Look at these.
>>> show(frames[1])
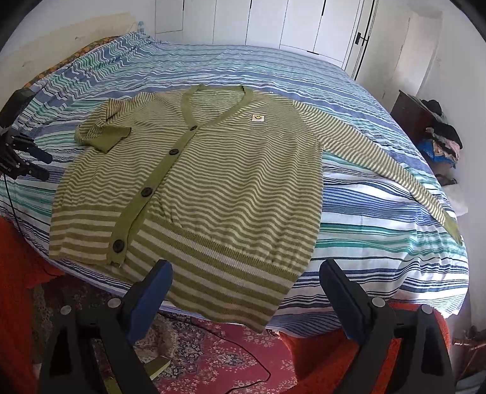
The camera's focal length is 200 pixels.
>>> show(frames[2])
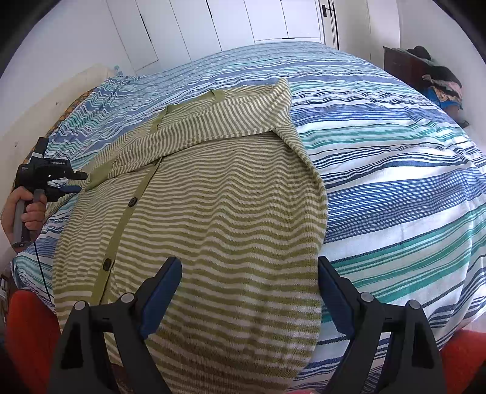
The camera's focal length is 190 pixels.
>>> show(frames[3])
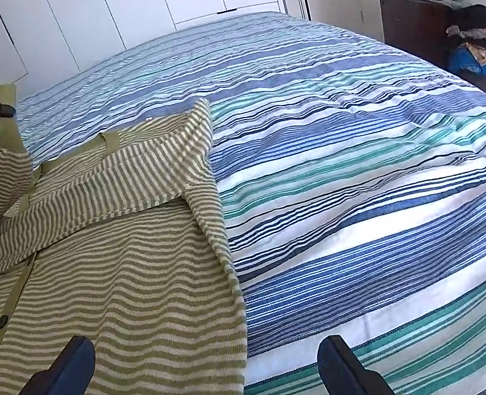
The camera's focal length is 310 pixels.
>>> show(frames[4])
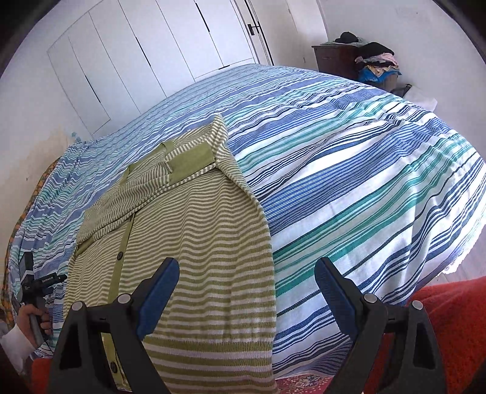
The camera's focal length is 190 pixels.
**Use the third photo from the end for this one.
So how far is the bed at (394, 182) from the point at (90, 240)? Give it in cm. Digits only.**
36.8

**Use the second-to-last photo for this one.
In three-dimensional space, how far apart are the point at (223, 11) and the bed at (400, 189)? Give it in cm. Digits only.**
227.9

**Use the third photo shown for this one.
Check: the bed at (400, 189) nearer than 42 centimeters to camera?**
Yes.

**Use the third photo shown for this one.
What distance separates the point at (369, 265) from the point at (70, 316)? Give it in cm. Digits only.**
21.0

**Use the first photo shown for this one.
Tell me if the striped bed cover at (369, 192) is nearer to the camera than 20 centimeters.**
No.

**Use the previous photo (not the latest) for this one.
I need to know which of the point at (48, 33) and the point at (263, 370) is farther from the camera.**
point at (48, 33)

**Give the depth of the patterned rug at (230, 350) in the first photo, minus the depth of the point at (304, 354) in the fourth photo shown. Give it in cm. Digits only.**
35.9

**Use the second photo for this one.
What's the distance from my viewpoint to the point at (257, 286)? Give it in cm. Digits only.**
11.1

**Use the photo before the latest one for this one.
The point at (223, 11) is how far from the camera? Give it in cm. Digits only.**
200.8

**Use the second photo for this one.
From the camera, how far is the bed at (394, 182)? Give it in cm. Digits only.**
13.9

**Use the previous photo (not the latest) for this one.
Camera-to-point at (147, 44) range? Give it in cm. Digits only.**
129.6

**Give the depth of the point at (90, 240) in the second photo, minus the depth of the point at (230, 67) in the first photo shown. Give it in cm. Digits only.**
-49.5

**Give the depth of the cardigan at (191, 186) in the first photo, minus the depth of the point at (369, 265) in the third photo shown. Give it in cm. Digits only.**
5.5

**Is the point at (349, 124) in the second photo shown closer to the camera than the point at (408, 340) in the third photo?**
No.

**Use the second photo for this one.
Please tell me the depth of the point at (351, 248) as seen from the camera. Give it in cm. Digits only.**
11.8

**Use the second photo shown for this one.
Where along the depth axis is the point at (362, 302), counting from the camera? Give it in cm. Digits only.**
6.3

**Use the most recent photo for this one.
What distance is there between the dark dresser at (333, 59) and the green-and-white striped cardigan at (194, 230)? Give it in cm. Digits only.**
185.5

